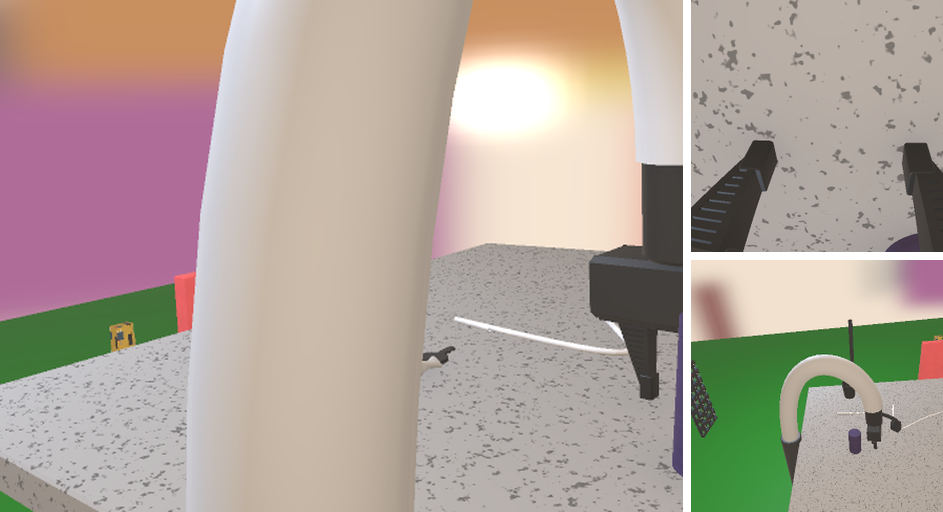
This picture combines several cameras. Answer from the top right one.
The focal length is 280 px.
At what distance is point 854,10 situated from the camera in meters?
0.086

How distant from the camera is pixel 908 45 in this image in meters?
0.089

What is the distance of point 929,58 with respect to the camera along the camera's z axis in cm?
9.0

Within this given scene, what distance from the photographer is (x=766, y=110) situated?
0.109 meters

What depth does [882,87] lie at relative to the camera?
98mm

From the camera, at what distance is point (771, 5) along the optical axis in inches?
3.50

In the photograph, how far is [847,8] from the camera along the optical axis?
0.282 feet
